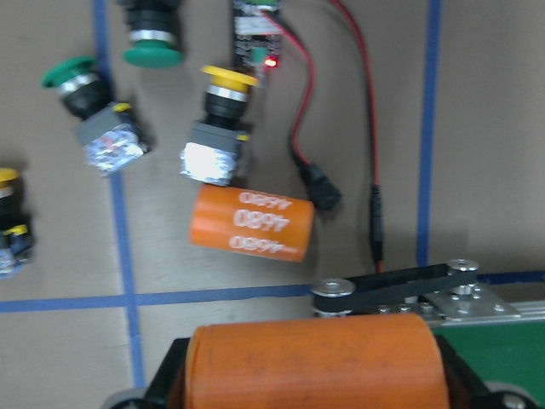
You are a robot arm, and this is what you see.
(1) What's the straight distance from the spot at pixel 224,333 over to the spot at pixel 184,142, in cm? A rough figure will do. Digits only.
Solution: 20
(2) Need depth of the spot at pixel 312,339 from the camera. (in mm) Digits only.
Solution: 122
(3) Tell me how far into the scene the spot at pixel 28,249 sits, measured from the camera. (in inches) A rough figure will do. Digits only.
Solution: 12
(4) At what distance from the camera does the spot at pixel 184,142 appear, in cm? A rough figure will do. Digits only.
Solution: 30
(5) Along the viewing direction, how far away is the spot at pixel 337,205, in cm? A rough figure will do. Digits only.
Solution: 31
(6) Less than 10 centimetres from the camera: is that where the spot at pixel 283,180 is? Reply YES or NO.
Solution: NO.
